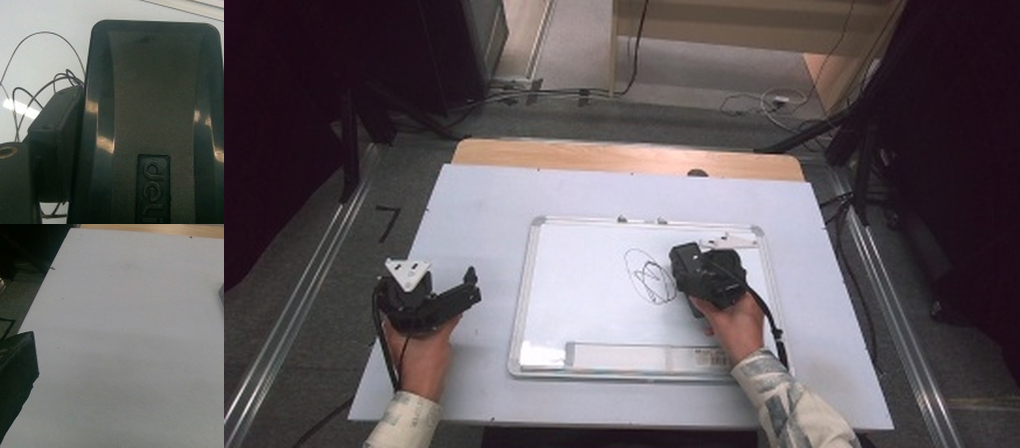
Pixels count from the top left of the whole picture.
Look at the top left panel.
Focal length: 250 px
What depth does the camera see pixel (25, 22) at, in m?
0.184 m

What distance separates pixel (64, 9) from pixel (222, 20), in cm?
11.2 cm

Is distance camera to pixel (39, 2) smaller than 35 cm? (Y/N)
Y

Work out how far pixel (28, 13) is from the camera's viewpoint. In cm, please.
18.8 cm

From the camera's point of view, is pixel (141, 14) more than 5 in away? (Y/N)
Y

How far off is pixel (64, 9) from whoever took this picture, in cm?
18.6 cm

